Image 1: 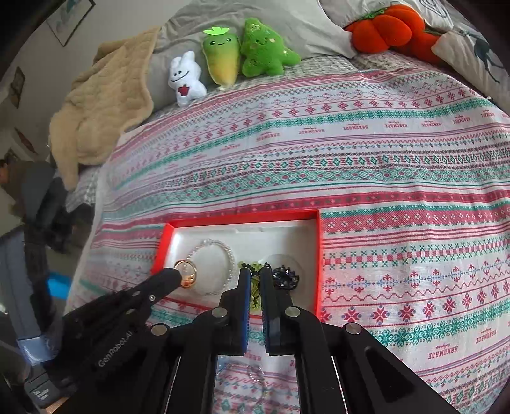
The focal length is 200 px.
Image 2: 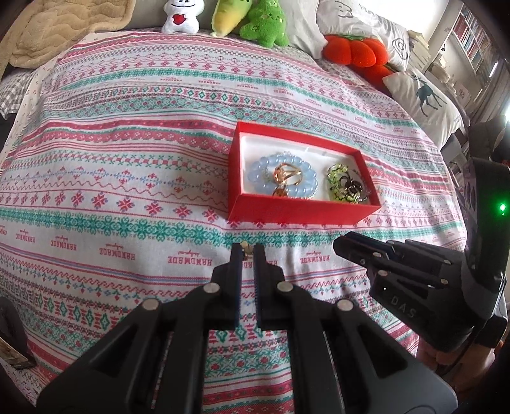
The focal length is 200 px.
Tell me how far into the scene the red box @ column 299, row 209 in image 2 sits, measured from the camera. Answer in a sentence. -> The red box @ column 299, row 209 in image 2 has a depth from the camera of 195 mm.
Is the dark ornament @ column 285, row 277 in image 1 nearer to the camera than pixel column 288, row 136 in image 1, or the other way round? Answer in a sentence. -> Pixel column 288, row 136 in image 1 and the dark ornament @ column 285, row 277 in image 1 differ in depth, and the closer of them is the dark ornament @ column 285, row 277 in image 1.
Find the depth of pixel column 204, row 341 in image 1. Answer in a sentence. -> Pixel column 204, row 341 in image 1 has a depth from the camera of 62 mm.
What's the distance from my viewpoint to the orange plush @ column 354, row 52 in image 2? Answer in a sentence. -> The depth at the orange plush @ column 354, row 52 in image 2 is 543 mm.
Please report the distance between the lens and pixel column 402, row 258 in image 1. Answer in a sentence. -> The camera's distance to pixel column 402, row 258 in image 1 comes out to 156 mm.
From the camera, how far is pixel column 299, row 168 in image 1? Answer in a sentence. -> Relative to the camera, pixel column 299, row 168 in image 1 sits at a depth of 244 mm.
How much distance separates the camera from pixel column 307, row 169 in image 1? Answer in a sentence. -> The z-distance from the camera to pixel column 307, row 169 in image 1 is 238 mm.
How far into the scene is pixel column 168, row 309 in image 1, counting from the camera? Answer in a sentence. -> The camera sees pixel column 168, row 309 in image 1 at a depth of 226 mm.
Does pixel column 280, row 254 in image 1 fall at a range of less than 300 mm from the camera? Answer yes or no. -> yes
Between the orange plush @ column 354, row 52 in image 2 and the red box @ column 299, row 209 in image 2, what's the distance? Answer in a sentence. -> The real-world distance between the orange plush @ column 354, row 52 in image 2 and the red box @ column 299, row 209 in image 2 is approximately 810 mm.
